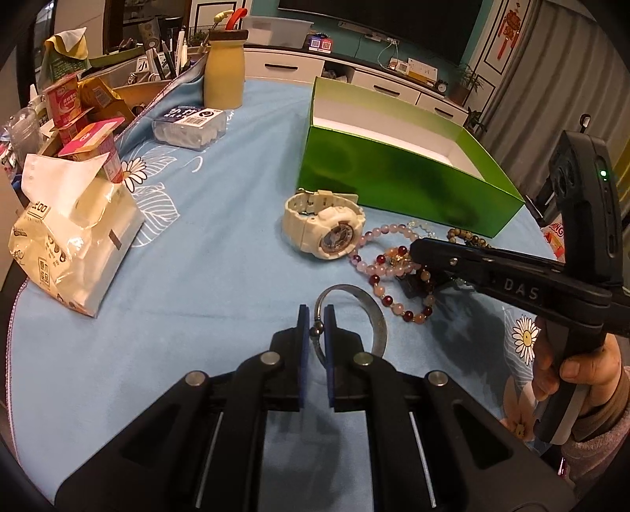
distance the surface at (302, 190) to the surface at (120, 255): 160 mm
the surface at (208, 308) range from camera: 146 mm
distance the surface at (130, 341) to the surface at (170, 233): 92 mm
